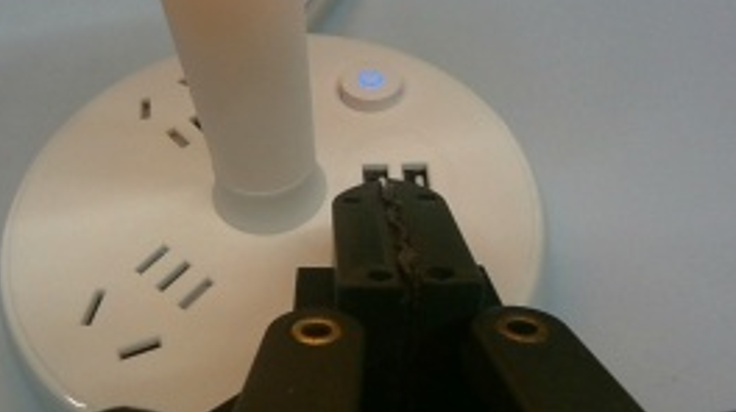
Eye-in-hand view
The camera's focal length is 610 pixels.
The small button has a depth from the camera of 148 mm.
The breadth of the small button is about 16 mm.
